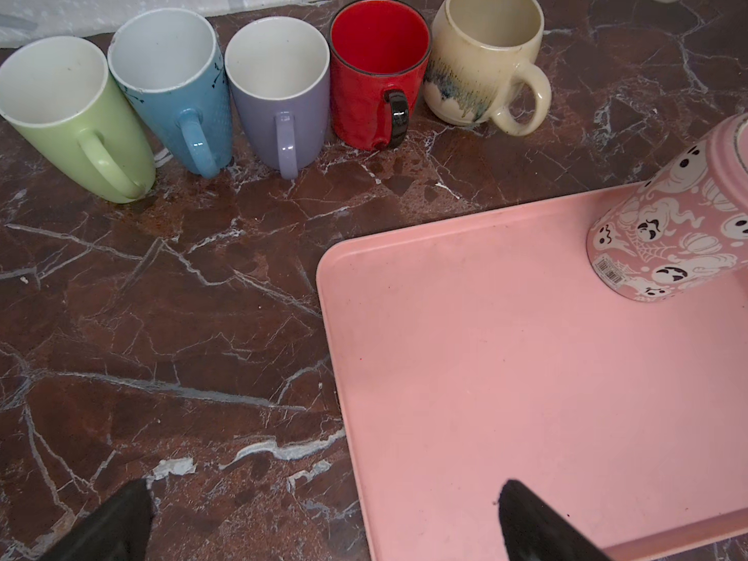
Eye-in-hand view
(1) Picture-wise, does getting the pink tray at [650, 412] to the cream mug at [486, 32] require moving it down or up?
(a) up
(b) down
Solution: (a) up
(2) Are the fingertips left or right of the red mug at [380, 32] from this viewpoint?
(a) left
(b) right
Solution: (a) left
(3) Taking the pink tray at [650, 412] as the reference point, is the cream mug at [486, 32] to the right or to the left in the picture?
(a) left
(b) right
Solution: (a) left
